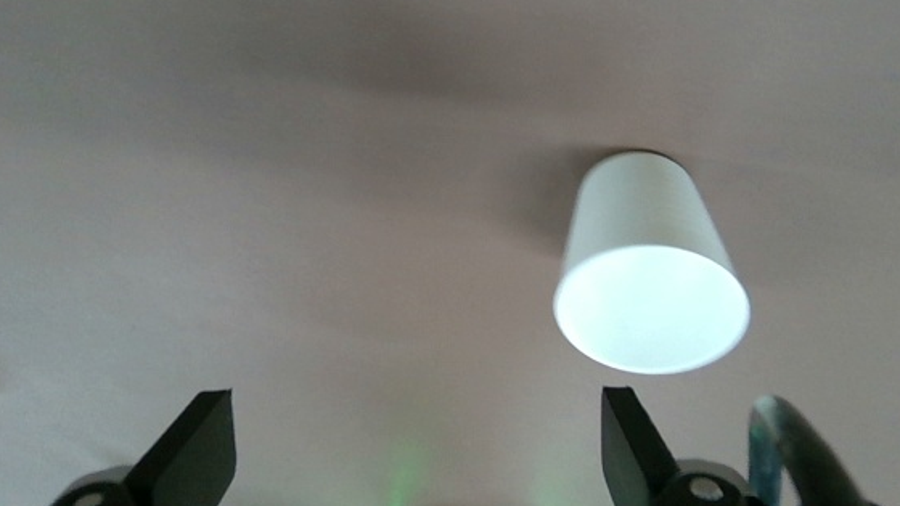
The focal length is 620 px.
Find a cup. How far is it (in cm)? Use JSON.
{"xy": [648, 265], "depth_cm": 24.1}
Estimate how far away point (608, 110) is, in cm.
29.6
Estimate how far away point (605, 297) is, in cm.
25.5
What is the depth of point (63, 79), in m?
0.337
